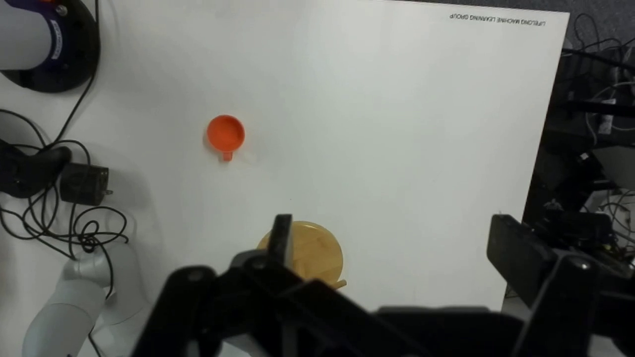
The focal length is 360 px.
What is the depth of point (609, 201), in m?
1.257
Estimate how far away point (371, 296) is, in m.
0.712
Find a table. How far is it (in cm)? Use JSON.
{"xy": [397, 124], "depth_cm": 61.2}
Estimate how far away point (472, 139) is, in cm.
62.6
